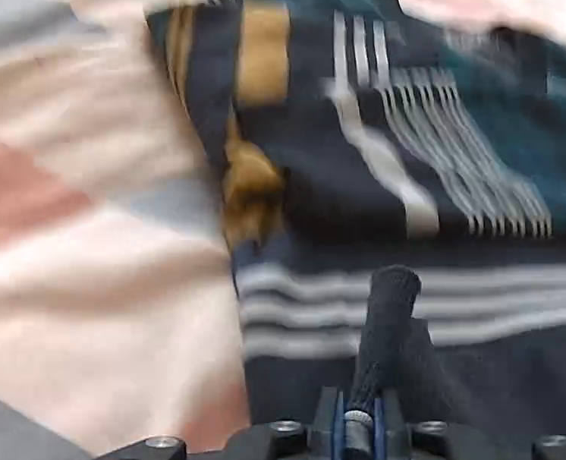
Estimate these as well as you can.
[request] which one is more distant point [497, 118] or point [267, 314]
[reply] Point [497, 118].
